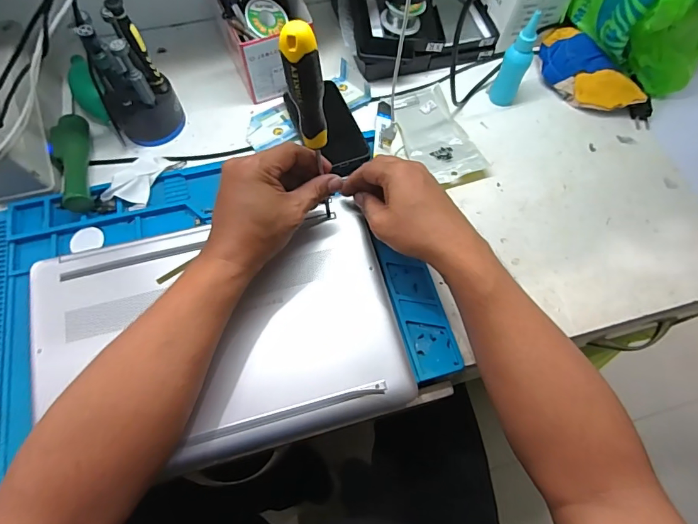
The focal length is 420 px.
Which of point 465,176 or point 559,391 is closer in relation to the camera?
point 559,391

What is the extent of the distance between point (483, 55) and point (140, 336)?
1.932 ft

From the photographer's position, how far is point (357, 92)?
0.596 meters

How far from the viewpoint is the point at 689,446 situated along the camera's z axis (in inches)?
45.31

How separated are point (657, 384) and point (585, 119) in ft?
3.339

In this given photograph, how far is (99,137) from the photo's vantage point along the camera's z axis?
0.566 metres

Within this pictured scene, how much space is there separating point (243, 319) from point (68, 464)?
0.598 ft

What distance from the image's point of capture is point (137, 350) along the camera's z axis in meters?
0.337

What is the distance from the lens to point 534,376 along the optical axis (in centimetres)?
34.0

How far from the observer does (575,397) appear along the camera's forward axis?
1.078 feet

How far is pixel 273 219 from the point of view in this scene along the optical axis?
0.381 metres

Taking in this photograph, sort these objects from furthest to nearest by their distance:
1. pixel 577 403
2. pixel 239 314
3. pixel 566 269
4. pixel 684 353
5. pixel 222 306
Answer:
1. pixel 684 353
2. pixel 566 269
3. pixel 239 314
4. pixel 222 306
5. pixel 577 403

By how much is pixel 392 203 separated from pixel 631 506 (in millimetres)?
292

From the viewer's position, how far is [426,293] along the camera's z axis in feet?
1.538

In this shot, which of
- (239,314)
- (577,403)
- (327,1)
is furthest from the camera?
(327,1)

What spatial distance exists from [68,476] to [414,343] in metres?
0.312

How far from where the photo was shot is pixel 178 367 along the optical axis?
0.341 metres

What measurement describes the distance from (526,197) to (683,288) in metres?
0.202

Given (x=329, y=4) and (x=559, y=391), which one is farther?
(x=329, y=4)

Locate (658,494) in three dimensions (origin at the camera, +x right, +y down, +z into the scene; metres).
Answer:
(0.222, 0.168, 0.297)

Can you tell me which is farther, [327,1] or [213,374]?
[327,1]

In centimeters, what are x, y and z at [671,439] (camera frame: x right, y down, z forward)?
(92.7, 51.0, 118.8)

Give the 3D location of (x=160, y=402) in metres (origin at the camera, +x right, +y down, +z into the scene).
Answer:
(-0.148, 0.111, 0.328)
